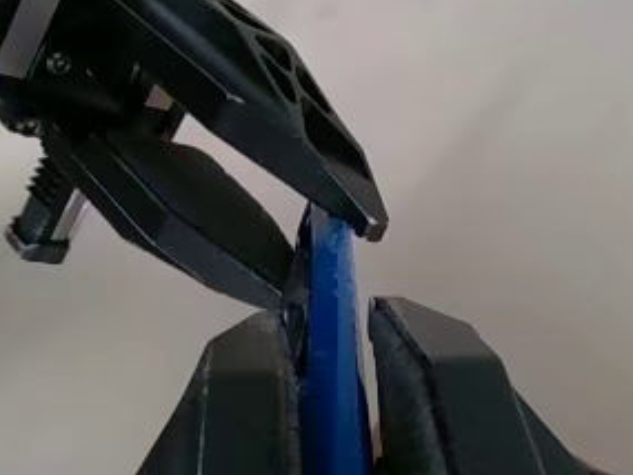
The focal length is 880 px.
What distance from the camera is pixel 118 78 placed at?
16.7cm

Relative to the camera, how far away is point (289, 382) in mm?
73

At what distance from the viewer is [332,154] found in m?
0.135

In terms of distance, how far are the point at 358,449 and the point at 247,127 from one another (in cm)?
7.3

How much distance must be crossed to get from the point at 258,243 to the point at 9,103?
0.054 m

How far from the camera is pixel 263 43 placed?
14.5 centimetres

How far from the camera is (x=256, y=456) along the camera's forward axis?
66 mm

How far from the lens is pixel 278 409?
70 mm

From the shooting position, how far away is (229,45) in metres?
0.140

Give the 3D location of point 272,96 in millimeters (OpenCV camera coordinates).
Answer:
(-7, -21, 135)

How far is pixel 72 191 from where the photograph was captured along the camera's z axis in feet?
0.594

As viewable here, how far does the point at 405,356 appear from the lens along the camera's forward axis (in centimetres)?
7.8

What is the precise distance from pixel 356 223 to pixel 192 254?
0.030 m

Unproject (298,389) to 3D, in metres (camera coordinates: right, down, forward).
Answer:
(-0.002, 0.014, 0.081)

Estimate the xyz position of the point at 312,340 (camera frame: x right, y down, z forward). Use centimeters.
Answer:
(-0.1, 1.0, 8.9)
